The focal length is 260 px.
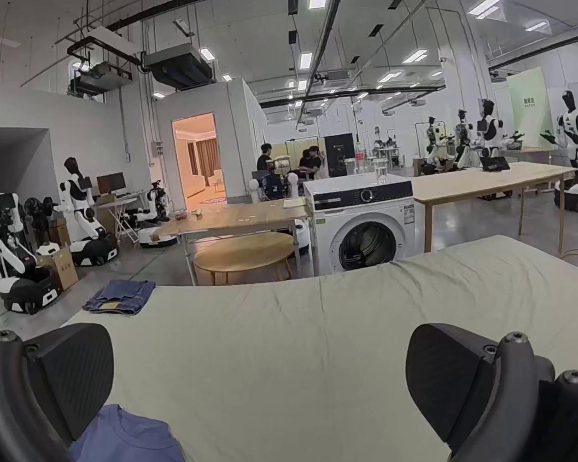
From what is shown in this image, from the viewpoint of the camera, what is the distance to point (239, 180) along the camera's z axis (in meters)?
6.19

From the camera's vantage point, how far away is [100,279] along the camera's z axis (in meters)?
2.50

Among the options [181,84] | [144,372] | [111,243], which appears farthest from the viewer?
[181,84]

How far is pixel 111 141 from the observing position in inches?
189.03

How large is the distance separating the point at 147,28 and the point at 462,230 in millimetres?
7416

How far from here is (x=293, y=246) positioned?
6.100 feet

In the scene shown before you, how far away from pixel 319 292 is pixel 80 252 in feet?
11.18

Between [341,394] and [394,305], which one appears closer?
[341,394]

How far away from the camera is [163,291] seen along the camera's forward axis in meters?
1.05

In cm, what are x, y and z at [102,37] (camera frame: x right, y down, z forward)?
(-269.0, -279.8, 243.7)

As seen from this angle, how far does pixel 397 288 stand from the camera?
86.9 centimetres

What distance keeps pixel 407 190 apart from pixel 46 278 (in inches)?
126.18

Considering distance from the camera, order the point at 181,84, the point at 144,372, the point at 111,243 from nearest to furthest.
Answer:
the point at 144,372
the point at 111,243
the point at 181,84

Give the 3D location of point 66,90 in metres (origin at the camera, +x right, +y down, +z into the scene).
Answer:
(-4.812, -2.952, 3.687)

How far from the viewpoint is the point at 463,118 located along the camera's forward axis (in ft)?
13.99

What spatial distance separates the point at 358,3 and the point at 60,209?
8.55m

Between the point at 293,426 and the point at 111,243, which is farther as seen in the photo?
the point at 111,243

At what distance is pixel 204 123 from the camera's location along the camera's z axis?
6.29m

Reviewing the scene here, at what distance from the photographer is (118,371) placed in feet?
1.82

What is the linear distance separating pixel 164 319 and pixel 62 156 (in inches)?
189.10

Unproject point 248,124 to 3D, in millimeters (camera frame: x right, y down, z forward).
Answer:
(-953, -2560, 5864)

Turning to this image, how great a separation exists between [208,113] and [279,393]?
20.912 ft

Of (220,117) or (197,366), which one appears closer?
(197,366)
